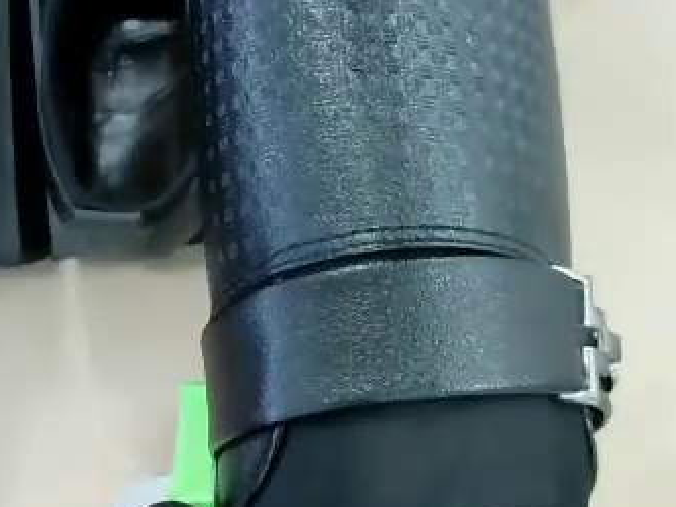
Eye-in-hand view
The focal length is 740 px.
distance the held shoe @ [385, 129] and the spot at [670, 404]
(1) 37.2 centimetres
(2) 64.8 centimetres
1

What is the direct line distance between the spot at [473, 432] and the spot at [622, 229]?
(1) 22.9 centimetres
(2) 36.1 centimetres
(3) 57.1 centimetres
2

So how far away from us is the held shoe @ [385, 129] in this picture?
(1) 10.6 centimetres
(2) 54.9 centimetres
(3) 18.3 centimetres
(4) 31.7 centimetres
1

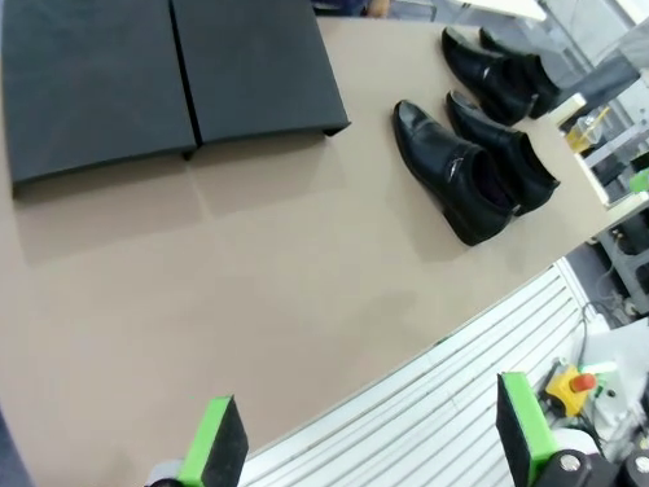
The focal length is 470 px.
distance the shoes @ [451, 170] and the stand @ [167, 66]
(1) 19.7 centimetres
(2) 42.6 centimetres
2

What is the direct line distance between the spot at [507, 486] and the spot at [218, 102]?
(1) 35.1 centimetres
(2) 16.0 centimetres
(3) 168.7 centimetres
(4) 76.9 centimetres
4

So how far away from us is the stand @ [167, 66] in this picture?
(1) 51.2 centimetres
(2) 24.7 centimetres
1

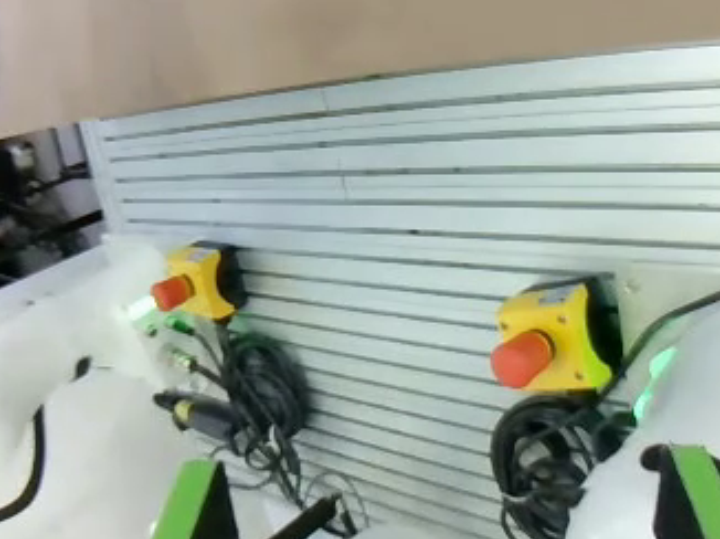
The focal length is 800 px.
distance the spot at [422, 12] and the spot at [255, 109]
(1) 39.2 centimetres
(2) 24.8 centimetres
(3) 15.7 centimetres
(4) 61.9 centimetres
1

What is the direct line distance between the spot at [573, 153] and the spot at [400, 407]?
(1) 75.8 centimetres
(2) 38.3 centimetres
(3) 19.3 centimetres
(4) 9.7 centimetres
2

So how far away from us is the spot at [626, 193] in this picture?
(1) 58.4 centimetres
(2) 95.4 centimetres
1

